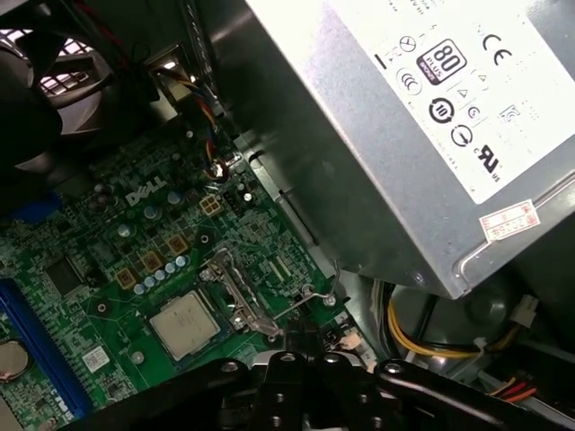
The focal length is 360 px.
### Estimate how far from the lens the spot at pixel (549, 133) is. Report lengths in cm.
9.2 centimetres

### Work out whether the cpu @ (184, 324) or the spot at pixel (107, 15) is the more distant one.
the cpu @ (184, 324)

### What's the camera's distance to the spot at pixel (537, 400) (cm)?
18.6 centimetres

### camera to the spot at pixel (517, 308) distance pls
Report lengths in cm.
23.6 centimetres

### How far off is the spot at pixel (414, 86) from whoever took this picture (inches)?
3.6 inches

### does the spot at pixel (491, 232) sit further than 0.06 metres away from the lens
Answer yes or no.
yes

